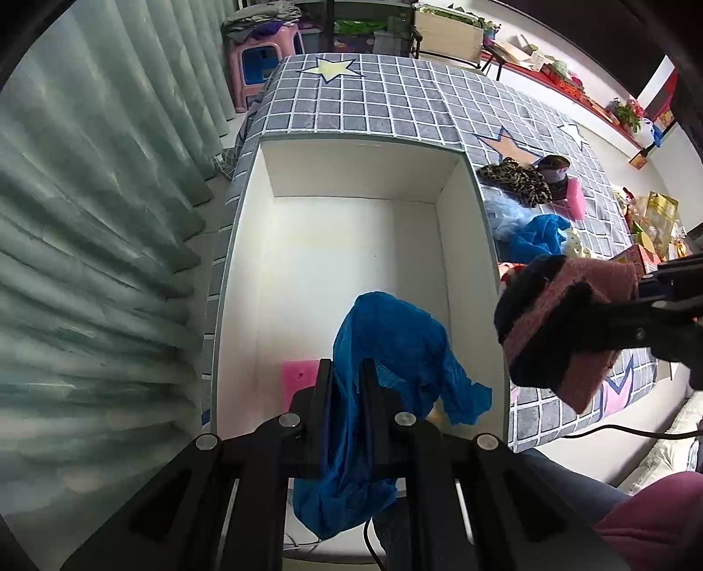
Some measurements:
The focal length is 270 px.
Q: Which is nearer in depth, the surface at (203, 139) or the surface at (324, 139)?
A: The surface at (324, 139).
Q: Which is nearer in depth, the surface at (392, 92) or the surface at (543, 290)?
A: The surface at (543, 290).
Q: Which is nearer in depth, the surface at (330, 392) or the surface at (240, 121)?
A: The surface at (330, 392).
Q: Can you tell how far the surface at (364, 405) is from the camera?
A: 0.086 meters.
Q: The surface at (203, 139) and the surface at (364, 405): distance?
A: 1.133 meters.
